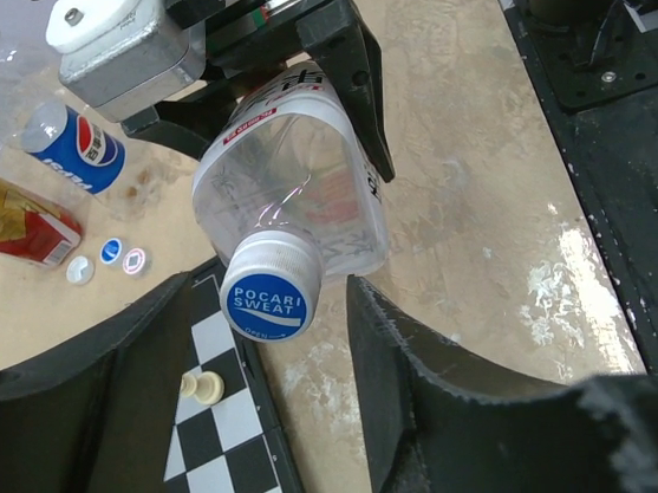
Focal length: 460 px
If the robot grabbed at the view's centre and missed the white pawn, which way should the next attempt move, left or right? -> left
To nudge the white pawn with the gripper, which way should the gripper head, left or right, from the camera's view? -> left
